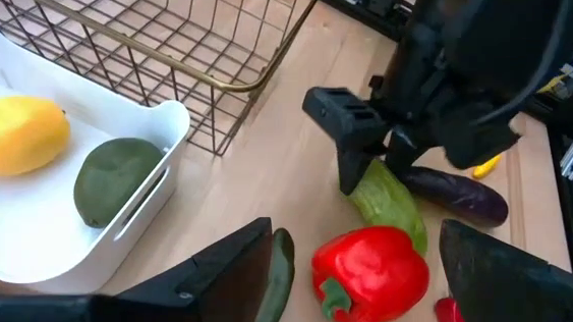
Operator: To reach the dark purple toy eggplant at pixel (457, 193), which vertical direction in the picture must the shiny red toy pepper at pixel (373, 274) travel?
A) up B) down
Robot: A
Operator: From where the camera sits, is the shiny red toy pepper at pixel (373, 274) closer or farther than the dark purple toy eggplant at pixel (457, 193)?
A) farther B) closer
Robot: B
Operator: Looking at the image, are the gripper's fingertips to the left or to the right of the dark purple toy eggplant at pixel (457, 193)?
A) right B) left
Robot: B
Operator: Are the fingers to the left of the shiny red toy pepper at pixel (373, 274)?
A) No B) Yes
Robot: B
